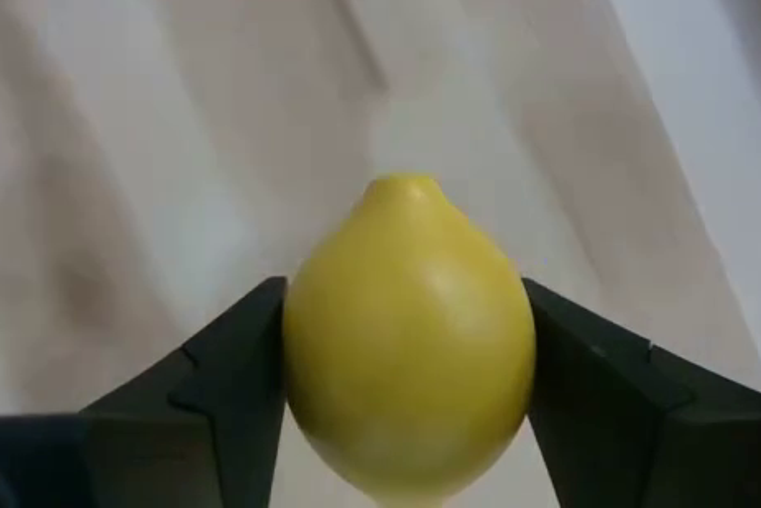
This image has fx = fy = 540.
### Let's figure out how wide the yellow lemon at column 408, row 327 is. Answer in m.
Approx. 0.042 meters.

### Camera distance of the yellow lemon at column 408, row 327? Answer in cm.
Approx. 7.6 centimeters.

